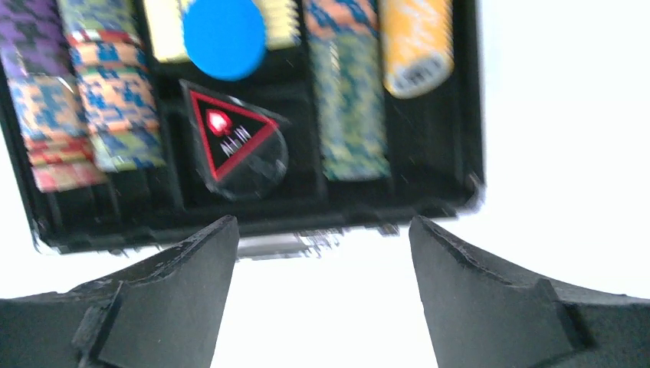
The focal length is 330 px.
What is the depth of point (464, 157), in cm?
20.3
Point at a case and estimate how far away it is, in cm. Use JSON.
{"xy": [154, 205], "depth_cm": 23.4}
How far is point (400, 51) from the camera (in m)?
0.18
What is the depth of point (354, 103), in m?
0.19
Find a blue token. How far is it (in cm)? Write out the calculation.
Location: (224, 31)
Opposite edges: (184, 40), (265, 40)
Size in pixels = 265 - 184 = 81 px
True size ≈ 4.9 cm
Distance = focal length × true size / size in pixels = 330 × 4.9 / 81 = 20.0 cm
